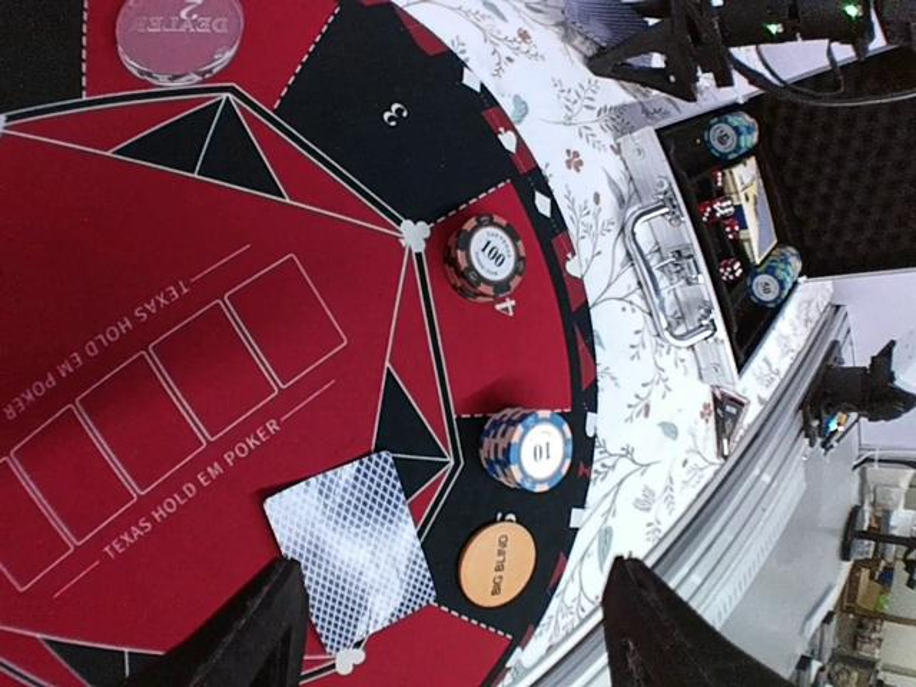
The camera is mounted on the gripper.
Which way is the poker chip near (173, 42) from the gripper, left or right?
left
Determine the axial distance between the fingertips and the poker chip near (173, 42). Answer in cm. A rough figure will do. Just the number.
14
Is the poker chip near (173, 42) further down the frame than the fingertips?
no
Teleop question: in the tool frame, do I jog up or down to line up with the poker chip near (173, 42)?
up
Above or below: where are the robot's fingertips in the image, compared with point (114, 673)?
above
